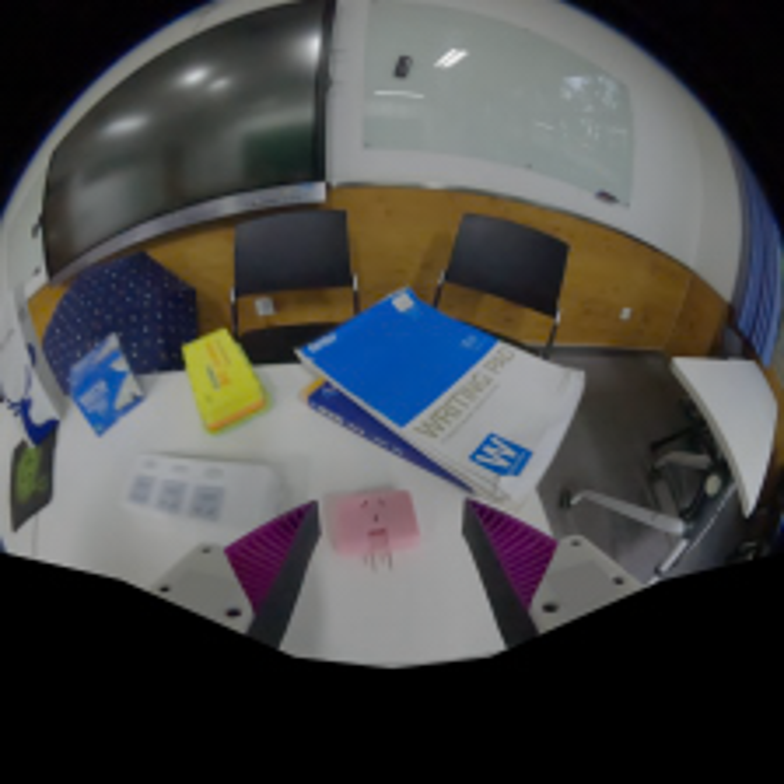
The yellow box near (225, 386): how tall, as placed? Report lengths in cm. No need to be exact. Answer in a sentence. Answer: I'd say 4cm.
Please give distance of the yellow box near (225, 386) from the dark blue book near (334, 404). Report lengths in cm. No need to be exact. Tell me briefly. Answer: roughly 13cm
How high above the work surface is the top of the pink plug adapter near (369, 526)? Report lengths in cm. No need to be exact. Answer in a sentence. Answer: It reaches 3cm.
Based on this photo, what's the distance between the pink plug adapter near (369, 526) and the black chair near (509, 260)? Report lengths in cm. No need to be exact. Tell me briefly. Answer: Just about 106cm.
